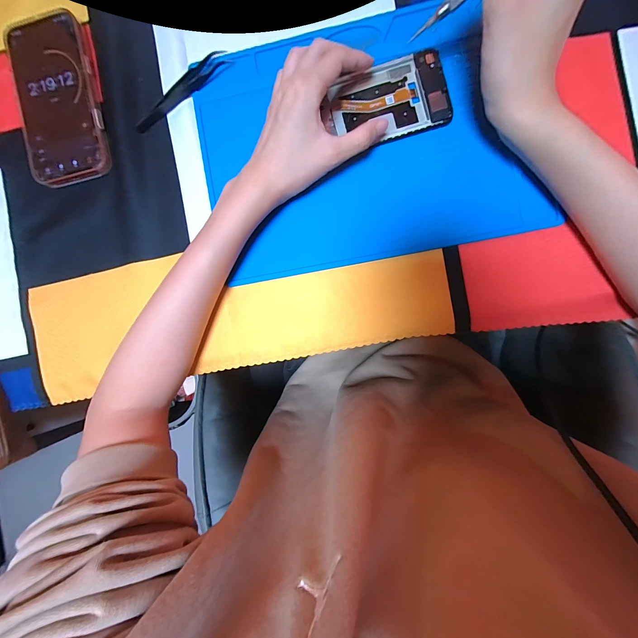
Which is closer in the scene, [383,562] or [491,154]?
[383,562]

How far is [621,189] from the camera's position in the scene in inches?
7.83

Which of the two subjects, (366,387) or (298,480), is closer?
(298,480)

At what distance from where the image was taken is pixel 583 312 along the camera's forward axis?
0.833ft

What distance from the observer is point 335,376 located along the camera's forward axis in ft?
1.366

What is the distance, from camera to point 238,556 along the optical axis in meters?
0.186

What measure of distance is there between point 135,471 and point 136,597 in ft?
0.252

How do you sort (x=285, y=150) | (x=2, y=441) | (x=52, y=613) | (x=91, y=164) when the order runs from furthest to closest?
(x=2, y=441) > (x=91, y=164) > (x=285, y=150) > (x=52, y=613)

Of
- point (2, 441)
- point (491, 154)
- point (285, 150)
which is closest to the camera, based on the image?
point (285, 150)

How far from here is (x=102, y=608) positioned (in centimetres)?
13.1

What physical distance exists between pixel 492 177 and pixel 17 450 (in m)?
1.146

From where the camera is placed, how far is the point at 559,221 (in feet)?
0.813

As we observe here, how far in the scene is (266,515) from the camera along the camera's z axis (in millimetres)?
227

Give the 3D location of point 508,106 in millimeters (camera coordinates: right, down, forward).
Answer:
(142, -160, 204)

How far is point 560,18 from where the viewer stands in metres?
0.176

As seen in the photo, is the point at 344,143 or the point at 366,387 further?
the point at 366,387

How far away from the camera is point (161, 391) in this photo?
0.802 feet

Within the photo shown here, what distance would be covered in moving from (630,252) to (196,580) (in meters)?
0.374

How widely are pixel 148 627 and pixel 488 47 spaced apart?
393 millimetres

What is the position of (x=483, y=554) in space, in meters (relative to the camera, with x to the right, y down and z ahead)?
(0.096, 0.137, 0.159)

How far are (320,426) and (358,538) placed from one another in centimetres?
18.6

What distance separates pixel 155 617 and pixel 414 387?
318mm

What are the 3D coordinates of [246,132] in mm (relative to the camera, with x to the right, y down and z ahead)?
(-73, -188, 275)
